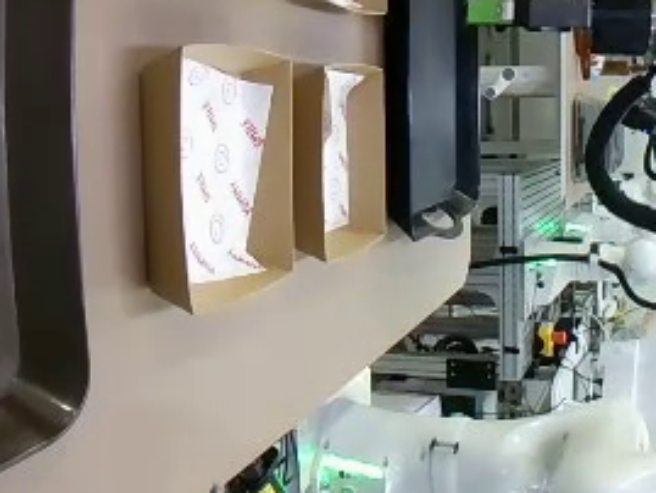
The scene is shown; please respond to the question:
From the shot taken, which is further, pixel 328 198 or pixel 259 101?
pixel 328 198

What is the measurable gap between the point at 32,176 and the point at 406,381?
242.9 centimetres

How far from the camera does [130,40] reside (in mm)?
458

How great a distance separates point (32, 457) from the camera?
395mm

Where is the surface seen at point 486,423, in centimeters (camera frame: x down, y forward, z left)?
(22.0, 106.5, -19.2)

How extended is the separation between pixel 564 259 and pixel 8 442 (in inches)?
99.50

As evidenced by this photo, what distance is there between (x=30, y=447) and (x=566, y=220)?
2672 millimetres

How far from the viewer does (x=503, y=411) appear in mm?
2699

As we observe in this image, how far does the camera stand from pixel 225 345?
56.4 cm

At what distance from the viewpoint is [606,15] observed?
713 mm

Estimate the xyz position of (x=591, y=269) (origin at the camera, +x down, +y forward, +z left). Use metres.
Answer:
(0.081, 2.859, -0.876)

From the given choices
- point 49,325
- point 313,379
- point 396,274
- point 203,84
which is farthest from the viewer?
point 396,274

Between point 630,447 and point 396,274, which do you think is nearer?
point 396,274

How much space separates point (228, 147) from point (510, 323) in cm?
205.4

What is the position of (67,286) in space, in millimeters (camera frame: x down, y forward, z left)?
(18, 385, 117)

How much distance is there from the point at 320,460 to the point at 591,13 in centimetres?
60.7

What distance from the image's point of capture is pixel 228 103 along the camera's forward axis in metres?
0.556

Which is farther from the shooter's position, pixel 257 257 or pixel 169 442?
pixel 257 257

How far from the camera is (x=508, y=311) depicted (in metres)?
2.491

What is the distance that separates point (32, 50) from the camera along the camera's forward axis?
0.368 metres

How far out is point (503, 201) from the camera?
250.7cm

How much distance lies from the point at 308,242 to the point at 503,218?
6.276 ft

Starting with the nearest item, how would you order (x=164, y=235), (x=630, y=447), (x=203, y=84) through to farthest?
(x=164, y=235) → (x=203, y=84) → (x=630, y=447)
